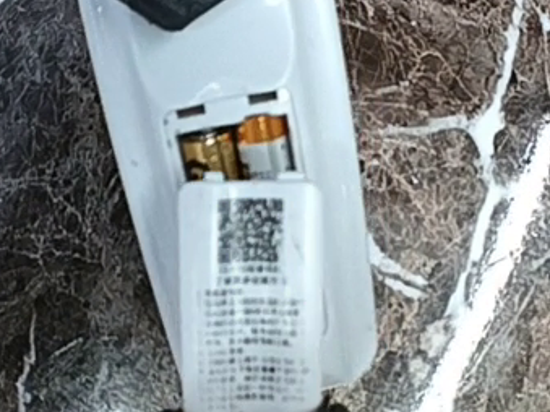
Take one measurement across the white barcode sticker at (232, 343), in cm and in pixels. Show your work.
Real size ≈ 2.3 cm
Endpoints: (182, 343), (318, 343)
Size in pixels = 318 − 182 = 136 px
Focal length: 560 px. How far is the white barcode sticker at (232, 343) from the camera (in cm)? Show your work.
Depth = focal length × real size / size in pixels = 560 × 2.3 / 136 = 9.5 cm
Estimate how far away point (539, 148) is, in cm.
20.3
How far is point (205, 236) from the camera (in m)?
0.089
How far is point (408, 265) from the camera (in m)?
0.200
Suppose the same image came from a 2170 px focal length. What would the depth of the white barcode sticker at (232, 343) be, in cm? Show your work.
Depth = focal length × real size / size in pixels = 2170 × 2.3 / 136 = 36.7 cm
